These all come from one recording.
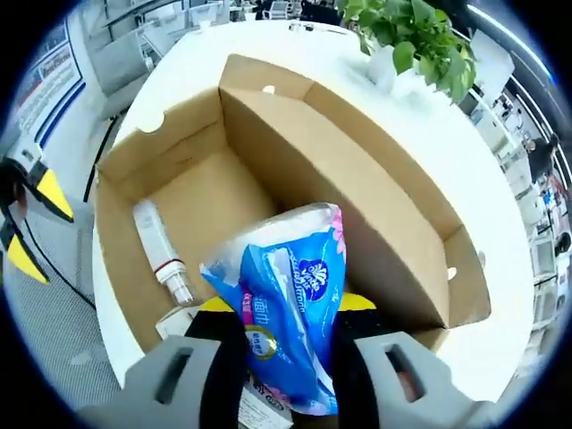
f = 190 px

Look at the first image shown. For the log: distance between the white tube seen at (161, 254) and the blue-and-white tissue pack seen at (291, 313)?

13.3 centimetres

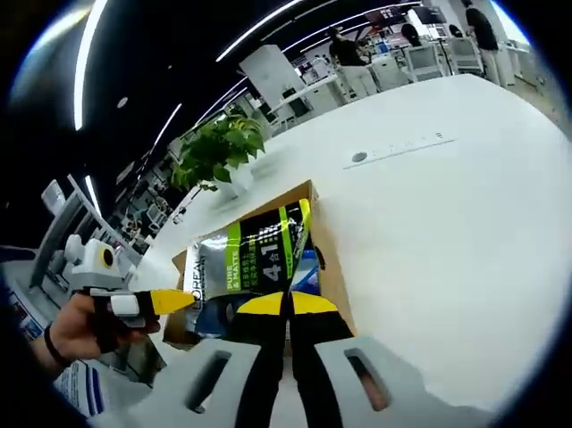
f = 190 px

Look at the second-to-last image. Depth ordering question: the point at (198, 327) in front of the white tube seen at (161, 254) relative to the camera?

yes

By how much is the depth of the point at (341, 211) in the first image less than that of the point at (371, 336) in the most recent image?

4.4 centimetres

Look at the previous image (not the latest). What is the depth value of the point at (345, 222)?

11.9 centimetres

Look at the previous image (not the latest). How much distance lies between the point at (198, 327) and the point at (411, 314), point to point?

13.9 centimetres

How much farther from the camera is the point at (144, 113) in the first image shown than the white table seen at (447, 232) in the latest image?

8.4 centimetres

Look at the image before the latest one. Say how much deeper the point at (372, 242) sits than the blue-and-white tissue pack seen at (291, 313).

4.0 centimetres

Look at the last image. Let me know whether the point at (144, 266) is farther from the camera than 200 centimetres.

no

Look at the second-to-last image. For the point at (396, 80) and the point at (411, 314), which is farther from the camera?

the point at (396, 80)

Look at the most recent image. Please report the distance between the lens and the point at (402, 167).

31.3 centimetres

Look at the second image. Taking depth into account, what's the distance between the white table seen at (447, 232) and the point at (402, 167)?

17.5 centimetres

